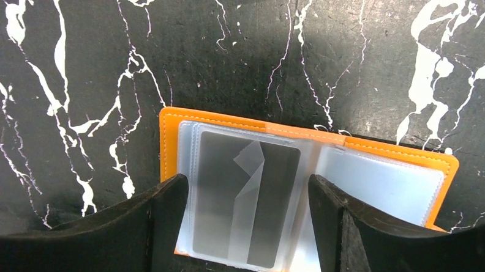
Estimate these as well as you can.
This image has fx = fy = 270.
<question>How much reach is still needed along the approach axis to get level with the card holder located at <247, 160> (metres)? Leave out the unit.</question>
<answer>0.007</answer>
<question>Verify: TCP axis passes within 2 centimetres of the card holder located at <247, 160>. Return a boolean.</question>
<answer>true</answer>
